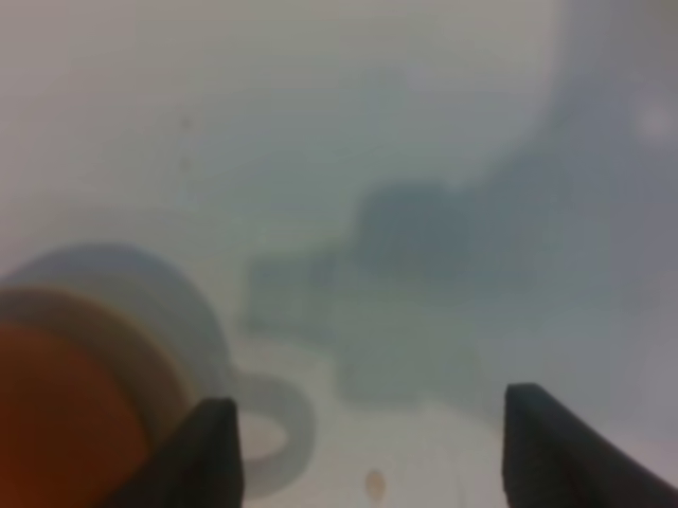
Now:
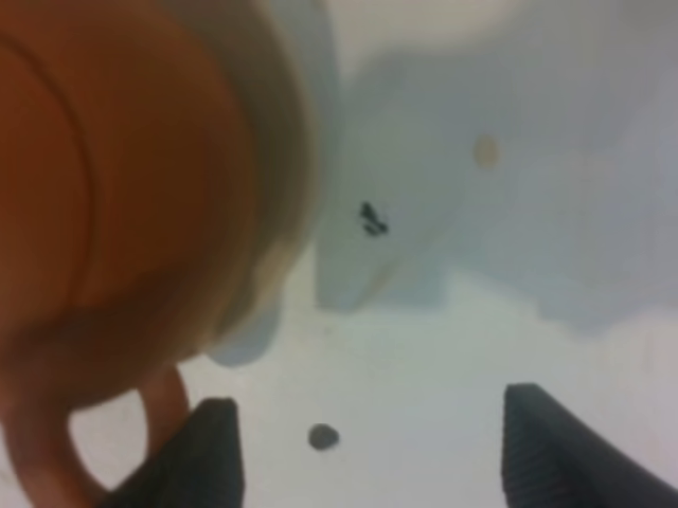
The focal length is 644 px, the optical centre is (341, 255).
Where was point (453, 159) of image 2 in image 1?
[346, 494]
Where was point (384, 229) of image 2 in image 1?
out of view
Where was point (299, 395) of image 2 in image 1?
out of view
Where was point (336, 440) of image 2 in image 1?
out of view
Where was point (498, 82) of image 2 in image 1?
[374, 428]
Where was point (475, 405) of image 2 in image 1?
out of view
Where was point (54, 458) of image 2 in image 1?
on the gripper
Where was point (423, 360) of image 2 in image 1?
out of view
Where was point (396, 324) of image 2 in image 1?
out of view
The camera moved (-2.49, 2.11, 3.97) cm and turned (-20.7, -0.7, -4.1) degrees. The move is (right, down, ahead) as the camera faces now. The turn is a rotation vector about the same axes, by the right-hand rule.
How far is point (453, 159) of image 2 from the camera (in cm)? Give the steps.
Match in image 1: (346, 494)
Lens distortion: small
Corrected for the turn = (346, 494) rotated by (20.7, 0.7, 4.1) degrees = (345, 251)
Disparity in x = 345 - 453 = -108 px
Pixels from centre = 345 - 341 = 4 px
Depth = (focal length * move right - pixels from centre * move ahead) / disparity = (644 * (-2.49) - 4 * 3.97) / (-108) = (-1603.56 - 15.88) / (-108) = -1619.44 / (-108) = 15.0 cm
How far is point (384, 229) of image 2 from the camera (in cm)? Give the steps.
Match in image 1: out of view, so can't triangulate
Depth ~ 15.7 cm
